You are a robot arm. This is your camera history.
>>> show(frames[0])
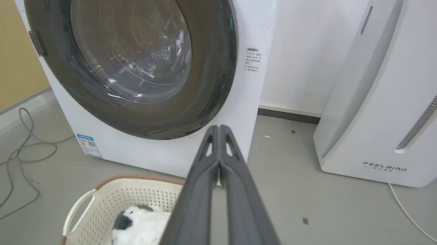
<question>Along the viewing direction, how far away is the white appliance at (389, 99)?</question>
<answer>20.1 inches</answer>
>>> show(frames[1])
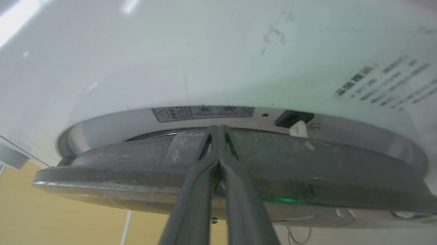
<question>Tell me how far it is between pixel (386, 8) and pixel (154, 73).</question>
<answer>3.7 inches</answer>
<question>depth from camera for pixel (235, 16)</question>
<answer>2.7 inches</answer>
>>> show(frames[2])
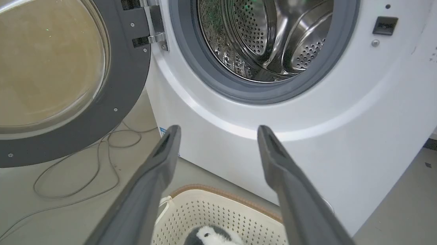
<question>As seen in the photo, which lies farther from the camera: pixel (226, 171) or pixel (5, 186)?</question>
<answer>pixel (5, 186)</answer>
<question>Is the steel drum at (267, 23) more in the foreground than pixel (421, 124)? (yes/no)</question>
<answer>no</answer>
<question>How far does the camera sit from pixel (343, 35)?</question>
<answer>10.4 inches</answer>
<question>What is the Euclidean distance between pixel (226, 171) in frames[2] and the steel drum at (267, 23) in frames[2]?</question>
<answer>20.1 inches</answer>
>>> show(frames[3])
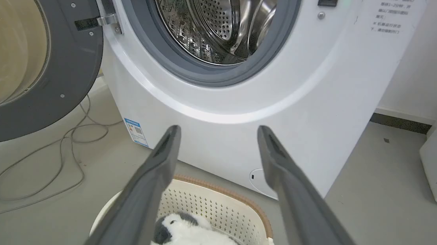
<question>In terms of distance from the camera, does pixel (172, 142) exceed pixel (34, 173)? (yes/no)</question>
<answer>no</answer>
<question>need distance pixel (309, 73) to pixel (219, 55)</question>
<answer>19.3 inches</answer>
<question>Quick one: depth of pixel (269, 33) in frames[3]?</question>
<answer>11.5 inches</answer>
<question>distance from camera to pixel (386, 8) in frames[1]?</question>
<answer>2.4 inches</answer>
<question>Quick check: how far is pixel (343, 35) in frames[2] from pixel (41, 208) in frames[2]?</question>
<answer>35.4 inches</answer>
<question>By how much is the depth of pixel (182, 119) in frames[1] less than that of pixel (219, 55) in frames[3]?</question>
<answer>22.7 inches</answer>
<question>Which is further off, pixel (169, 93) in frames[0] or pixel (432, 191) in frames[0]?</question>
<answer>pixel (432, 191) in frames[0]</answer>
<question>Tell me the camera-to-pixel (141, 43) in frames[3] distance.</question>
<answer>16.6 inches</answer>
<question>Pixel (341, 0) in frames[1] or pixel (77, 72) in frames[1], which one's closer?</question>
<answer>pixel (341, 0) in frames[1]</answer>
